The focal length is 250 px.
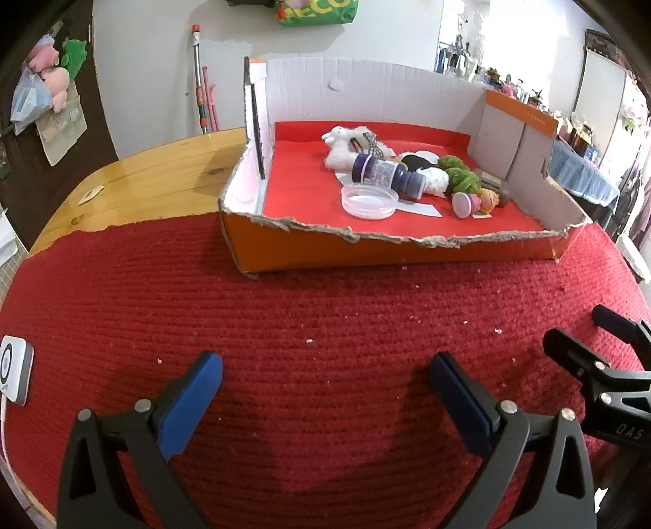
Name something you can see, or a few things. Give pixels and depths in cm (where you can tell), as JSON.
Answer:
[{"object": "orange cardboard box", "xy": [391, 250], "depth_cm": 11.3}, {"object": "clear plastic lid", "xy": [369, 200]}, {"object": "white plush toy", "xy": [340, 147], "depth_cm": 20.4}, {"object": "red knitted mat", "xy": [326, 309], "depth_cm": 12.7}, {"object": "wooden table", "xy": [163, 179], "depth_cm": 23.2}, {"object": "dark purple bottle", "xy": [387, 175], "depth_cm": 17.3}]

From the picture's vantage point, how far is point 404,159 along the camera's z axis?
21.1cm

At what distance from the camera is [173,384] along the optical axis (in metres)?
0.074

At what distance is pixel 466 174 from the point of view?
182mm

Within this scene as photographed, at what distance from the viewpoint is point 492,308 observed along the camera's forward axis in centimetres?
12.8

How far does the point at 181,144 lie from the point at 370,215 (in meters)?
0.352

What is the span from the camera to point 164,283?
0.135 metres

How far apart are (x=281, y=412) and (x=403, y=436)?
2.10 inches

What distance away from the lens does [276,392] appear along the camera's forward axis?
0.101 m

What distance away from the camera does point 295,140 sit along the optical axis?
253 millimetres

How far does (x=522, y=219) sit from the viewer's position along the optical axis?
0.178 meters

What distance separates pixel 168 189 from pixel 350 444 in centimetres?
27.5

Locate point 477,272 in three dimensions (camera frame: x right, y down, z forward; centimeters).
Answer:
(10.1, -0.7, 14.5)

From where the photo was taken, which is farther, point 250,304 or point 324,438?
point 250,304

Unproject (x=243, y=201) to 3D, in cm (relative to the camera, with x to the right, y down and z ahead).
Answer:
(-4.8, -4.8, 13.6)

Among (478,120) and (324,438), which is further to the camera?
(478,120)

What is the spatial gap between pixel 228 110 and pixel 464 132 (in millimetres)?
1115

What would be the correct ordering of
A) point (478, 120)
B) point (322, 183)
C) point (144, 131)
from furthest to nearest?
point (144, 131)
point (478, 120)
point (322, 183)
